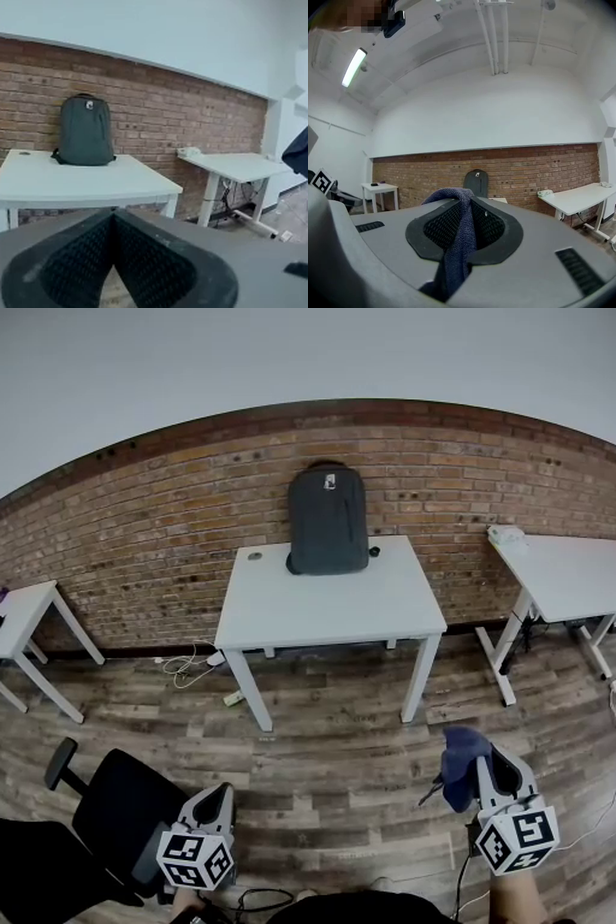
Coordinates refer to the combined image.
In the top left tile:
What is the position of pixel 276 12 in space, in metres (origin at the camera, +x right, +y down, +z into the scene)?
(1.608, -1.610, 1.887)

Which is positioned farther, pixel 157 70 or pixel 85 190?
pixel 157 70

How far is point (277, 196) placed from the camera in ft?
8.501

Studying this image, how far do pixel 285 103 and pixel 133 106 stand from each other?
6.541ft

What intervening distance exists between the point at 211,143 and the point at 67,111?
1.356m

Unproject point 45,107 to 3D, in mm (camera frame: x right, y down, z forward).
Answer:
(-646, -268, 1015)

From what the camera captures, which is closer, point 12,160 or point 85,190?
point 85,190

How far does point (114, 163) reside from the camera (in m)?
1.133

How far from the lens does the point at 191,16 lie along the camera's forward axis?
4.067 feet

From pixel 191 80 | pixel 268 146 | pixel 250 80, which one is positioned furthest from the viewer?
pixel 268 146

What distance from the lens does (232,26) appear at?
150.2 cm

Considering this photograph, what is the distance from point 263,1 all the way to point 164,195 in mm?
2350

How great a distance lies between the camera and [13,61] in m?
0.835

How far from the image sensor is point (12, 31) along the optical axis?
684mm

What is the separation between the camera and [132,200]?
2.608ft

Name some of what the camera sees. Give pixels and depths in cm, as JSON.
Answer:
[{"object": "backpack", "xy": [85, 130], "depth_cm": 95.4}]

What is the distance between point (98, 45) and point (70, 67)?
0.235m

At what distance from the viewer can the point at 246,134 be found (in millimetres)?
2158
